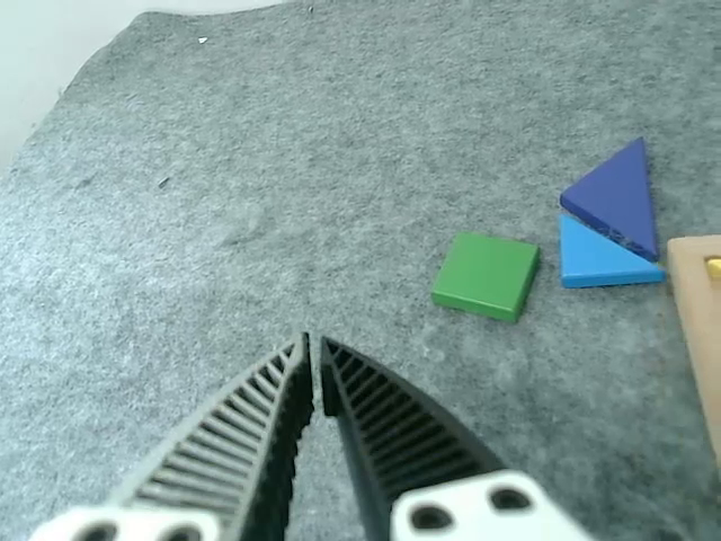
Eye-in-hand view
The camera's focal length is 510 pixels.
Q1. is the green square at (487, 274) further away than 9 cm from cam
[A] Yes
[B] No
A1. A

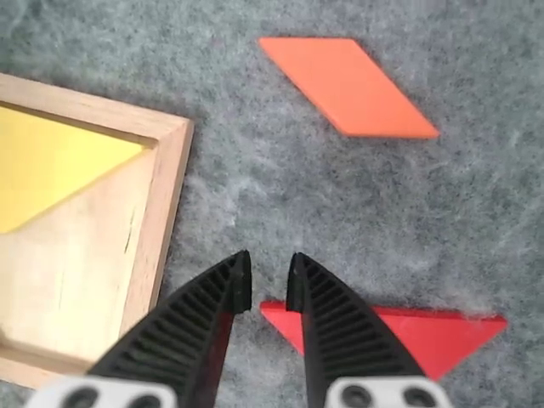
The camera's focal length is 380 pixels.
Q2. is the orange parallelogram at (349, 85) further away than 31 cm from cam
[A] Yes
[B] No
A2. B

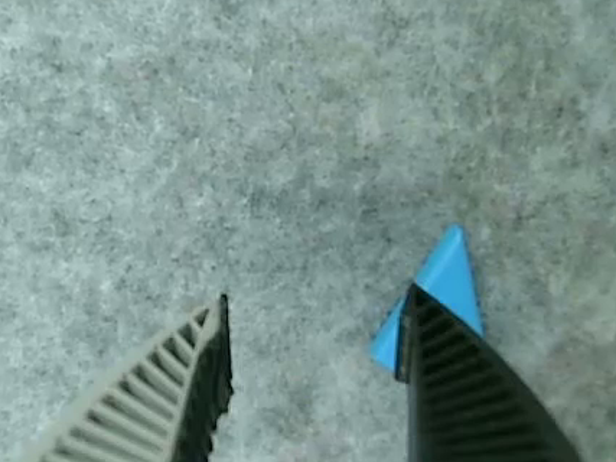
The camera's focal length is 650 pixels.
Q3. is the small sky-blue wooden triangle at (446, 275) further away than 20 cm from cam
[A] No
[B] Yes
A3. A

